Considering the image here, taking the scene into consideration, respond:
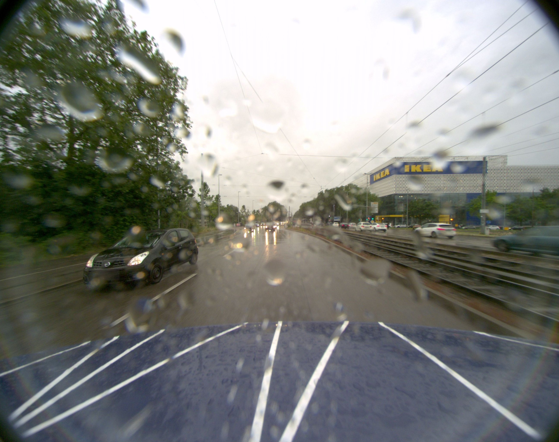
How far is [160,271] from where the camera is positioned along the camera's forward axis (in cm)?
541

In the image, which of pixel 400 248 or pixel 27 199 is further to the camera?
pixel 400 248

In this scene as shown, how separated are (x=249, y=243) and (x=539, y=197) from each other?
118571 millimetres

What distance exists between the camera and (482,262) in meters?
8.84

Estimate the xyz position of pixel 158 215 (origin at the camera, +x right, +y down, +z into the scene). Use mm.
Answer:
(-12130, -749, 19475)

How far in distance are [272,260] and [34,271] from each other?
28.8 feet

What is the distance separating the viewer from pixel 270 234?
35098 millimetres

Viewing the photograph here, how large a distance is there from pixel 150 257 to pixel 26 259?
7976mm

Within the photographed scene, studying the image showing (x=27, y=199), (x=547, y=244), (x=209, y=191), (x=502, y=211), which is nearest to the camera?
(x=547, y=244)

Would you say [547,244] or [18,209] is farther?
[18,209]

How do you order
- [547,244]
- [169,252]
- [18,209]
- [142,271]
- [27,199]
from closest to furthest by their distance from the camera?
[142,271] → [169,252] → [547,244] → [27,199] → [18,209]

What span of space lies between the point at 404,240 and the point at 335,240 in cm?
624

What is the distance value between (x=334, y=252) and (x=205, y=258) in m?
6.51

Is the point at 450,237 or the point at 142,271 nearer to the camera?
the point at 142,271

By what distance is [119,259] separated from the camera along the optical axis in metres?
4.72

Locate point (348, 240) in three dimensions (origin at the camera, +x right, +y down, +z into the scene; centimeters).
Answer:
(694, 173, 2001)

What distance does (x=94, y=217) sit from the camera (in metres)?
10.8

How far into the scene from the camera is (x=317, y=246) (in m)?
13.1

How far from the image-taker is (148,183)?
14.2 metres

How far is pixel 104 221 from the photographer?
11411mm

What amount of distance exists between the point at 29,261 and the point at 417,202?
91621 mm

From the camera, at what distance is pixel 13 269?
735 cm

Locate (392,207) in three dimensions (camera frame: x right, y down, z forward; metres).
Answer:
(24.32, -3.31, 42.54)
